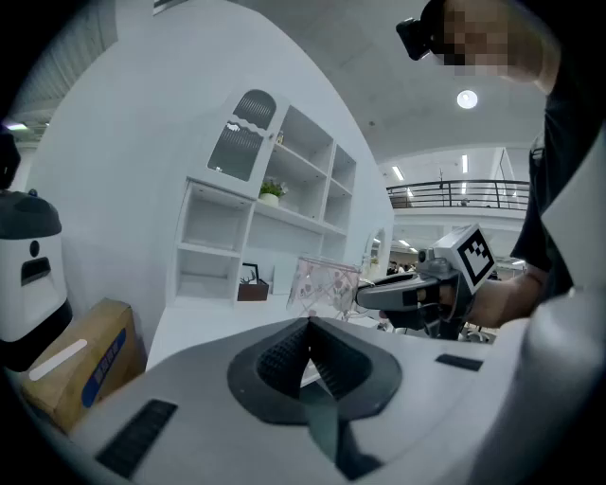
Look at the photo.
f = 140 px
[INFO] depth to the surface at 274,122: 59.0 cm.
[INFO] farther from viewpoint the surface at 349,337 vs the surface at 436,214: The surface at 436,214.
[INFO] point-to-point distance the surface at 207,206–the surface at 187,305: 50.1 cm.
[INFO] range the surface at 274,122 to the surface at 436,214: 481.4 cm.
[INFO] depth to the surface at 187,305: 46.9 cm.
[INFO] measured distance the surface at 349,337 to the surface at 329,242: 109.9 cm.
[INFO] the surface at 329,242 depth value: 115.7 cm.
